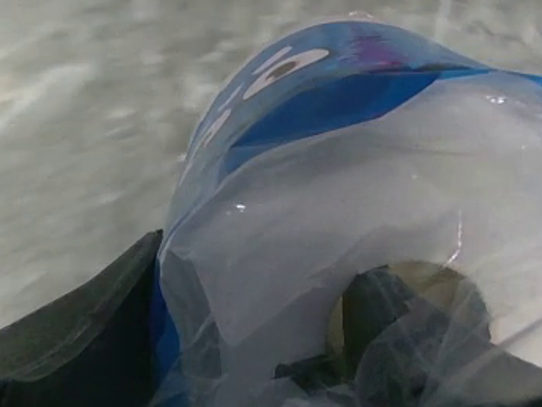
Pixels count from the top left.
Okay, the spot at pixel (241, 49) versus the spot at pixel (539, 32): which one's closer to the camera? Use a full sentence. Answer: Out of the spot at pixel (241, 49) and the spot at pixel (539, 32), closest to the camera is the spot at pixel (241, 49).
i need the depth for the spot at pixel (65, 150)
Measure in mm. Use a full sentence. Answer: The estimated depth of the spot at pixel (65, 150) from the camera is 320 millimeters.
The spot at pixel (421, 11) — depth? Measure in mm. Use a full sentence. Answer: The spot at pixel (421, 11) appears at a camera distance of 375 millimeters.
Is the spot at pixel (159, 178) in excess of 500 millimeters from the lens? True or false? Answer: false
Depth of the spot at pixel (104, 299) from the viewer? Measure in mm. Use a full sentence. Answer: The z-distance from the camera to the spot at pixel (104, 299) is 102 millimeters.
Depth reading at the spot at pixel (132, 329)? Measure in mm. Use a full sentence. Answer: The spot at pixel (132, 329) appears at a camera distance of 109 millimeters.
